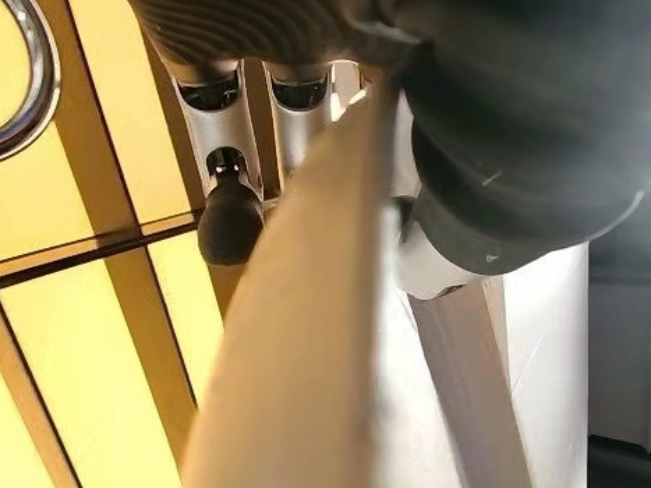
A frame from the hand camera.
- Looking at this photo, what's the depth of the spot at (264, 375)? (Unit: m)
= 0.079
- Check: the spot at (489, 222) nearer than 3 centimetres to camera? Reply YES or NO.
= NO
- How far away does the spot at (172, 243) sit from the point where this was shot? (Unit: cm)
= 59.6
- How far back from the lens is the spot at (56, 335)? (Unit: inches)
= 19.3
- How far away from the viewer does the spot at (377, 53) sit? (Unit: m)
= 0.072
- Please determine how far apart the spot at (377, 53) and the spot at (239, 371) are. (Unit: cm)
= 6.0
